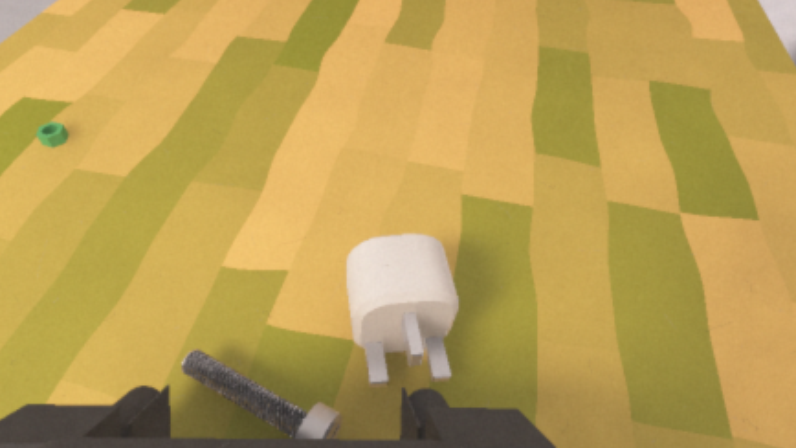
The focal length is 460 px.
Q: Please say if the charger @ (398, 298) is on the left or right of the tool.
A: right
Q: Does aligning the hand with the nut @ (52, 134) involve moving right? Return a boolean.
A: false
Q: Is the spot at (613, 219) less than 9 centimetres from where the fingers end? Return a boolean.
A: false
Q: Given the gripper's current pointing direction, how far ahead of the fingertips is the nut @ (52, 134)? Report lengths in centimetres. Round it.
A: 11 centimetres
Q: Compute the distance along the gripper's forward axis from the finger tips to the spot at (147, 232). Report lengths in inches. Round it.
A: 3 inches
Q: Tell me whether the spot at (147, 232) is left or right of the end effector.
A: left
